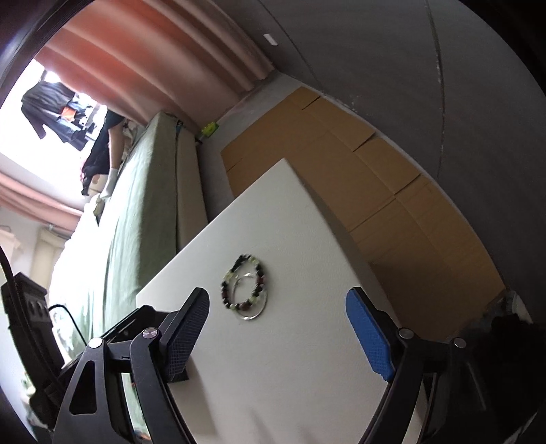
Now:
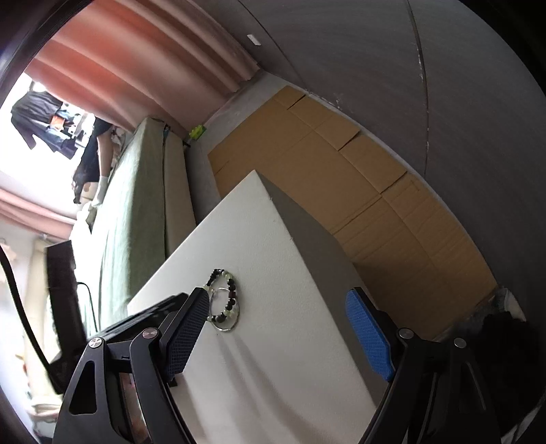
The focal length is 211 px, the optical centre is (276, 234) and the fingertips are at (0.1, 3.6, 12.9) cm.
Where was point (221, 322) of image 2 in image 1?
[245, 310]
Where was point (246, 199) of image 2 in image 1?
[274, 186]
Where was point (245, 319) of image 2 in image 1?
[272, 306]
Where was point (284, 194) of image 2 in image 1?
[309, 185]
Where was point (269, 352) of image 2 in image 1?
[296, 342]
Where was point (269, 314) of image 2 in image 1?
[299, 300]
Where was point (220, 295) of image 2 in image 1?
[246, 281]
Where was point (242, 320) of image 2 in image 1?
[270, 307]
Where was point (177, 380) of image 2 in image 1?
[189, 374]
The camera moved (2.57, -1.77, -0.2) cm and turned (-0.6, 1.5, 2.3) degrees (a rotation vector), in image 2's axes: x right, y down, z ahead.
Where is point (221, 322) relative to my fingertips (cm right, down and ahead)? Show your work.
Match in image 1: (245, 310)
Lens distortion: too large to triangulate
Depth by eye ≈ 21.5 cm
Right of the camera ≈ -6.1 cm
Down from the camera ≈ 9.8 cm
From the fingertips = (right, down, depth) - fingertips = (-6.1, 9.8, 21.5) - (0.1, 3.6, 12.9) = (-6.2, 6.2, 8.6) cm
Between the fingers? no
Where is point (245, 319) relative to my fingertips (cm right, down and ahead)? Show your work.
Match in image 1: (272, 306)
Lens distortion: too large to triangulate
Depth by eye ≈ 20.1 cm
Right of the camera ≈ -3.2 cm
Down from the camera ≈ 8.6 cm
From the fingertips = (right, down, depth) - fingertips = (-3.2, 8.6, 20.1) - (0.1, 3.6, 12.9) = (-3.3, 5.0, 7.2) cm
Between the fingers? no
